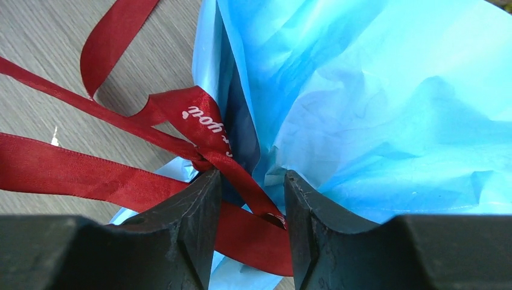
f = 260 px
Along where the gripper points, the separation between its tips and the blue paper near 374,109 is 58 mm.
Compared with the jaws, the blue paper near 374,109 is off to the right.
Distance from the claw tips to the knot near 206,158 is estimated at 28 mm.
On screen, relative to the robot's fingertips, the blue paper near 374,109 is higher.
